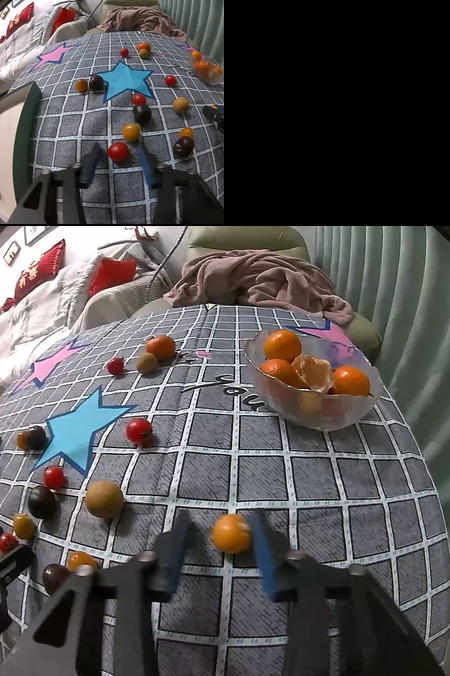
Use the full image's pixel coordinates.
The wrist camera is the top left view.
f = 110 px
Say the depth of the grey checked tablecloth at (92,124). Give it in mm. 143 mm
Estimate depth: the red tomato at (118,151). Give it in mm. 107 mm
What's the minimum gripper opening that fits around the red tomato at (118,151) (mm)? 22 mm
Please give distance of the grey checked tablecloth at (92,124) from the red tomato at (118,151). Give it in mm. 57 mm
